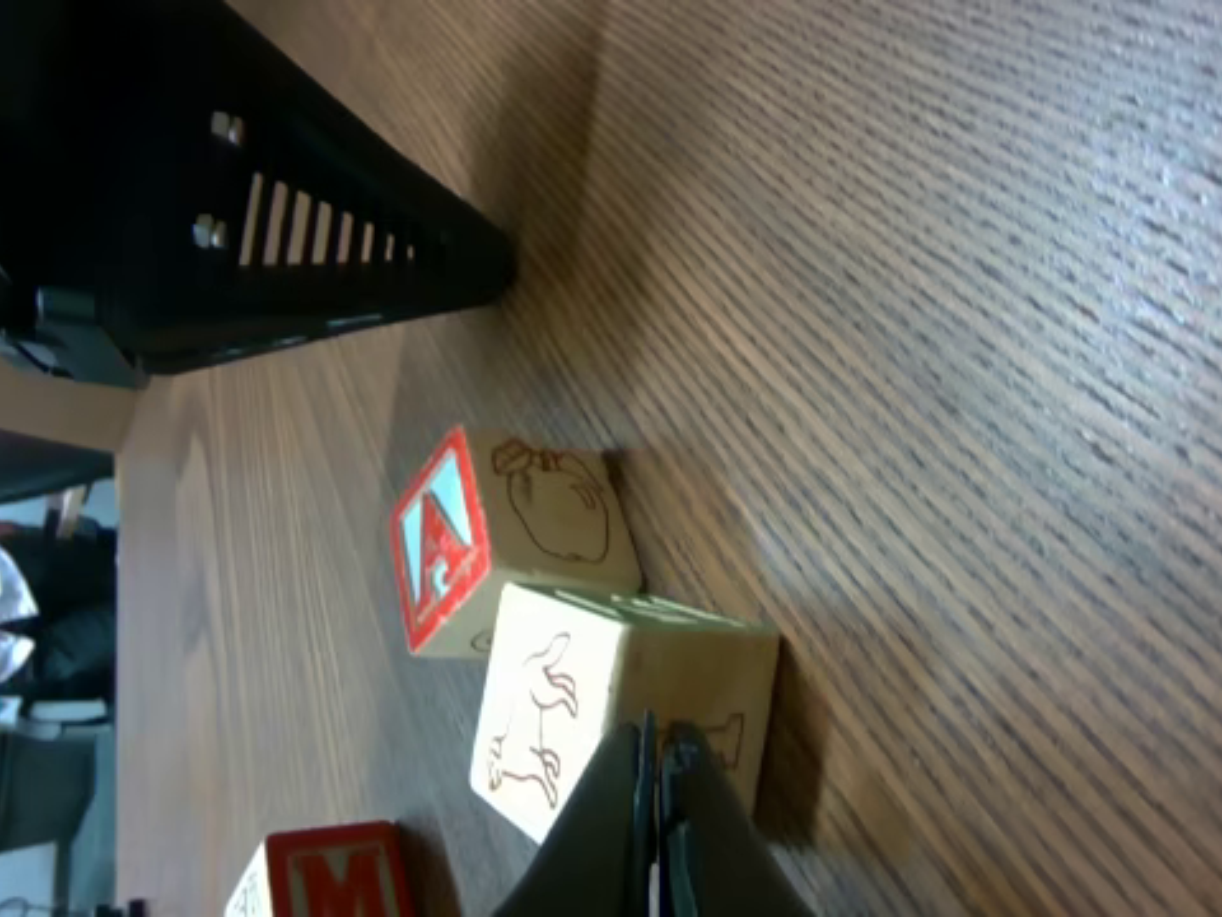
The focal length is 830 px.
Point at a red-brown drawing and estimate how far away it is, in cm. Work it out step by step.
Pixel: (525, 762)
Opposite edges: (522, 781), (552, 639)
Size in pixels = √((552 - 522)² + (781 - 639)²) = 145 px
Physical size ≈ 1.9 cm
Depth = focal length · physical size / size in pixels = 830 · 1.9 / 145 = 10.9 cm
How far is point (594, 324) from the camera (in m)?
0.165
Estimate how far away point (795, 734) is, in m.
0.112
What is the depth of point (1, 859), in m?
2.292
